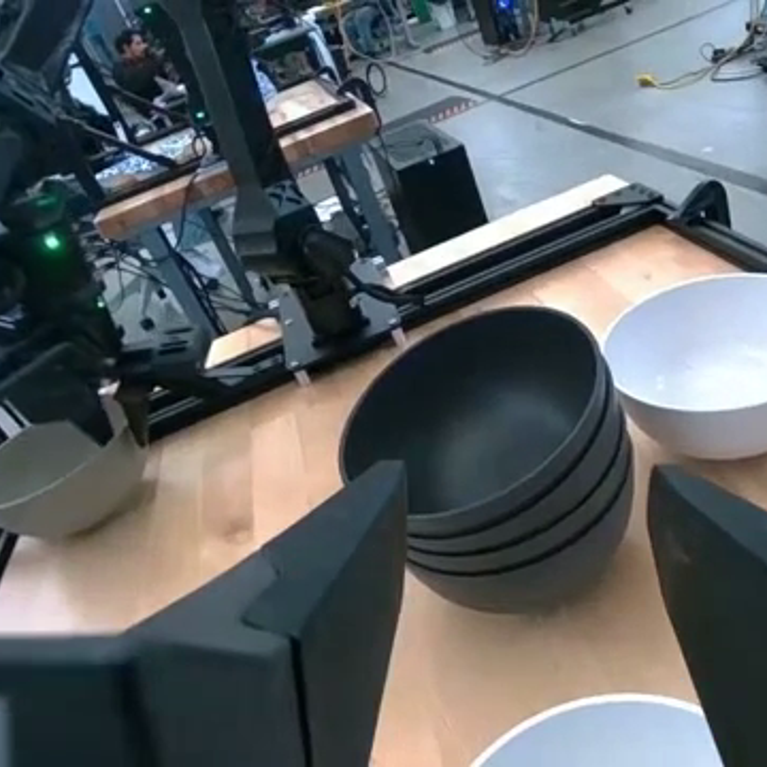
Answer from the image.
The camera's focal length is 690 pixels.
Question: How far is the top black bowl at [482, 408] beyond where the jaws currently end, along the gripper axis?
Options: 168 mm | 303 mm
Answer: 303 mm

Question: Hey, is the dark bowl at [525, 589] within 200 mm of your fingertips right now?
Options: No | Yes
Answer: No

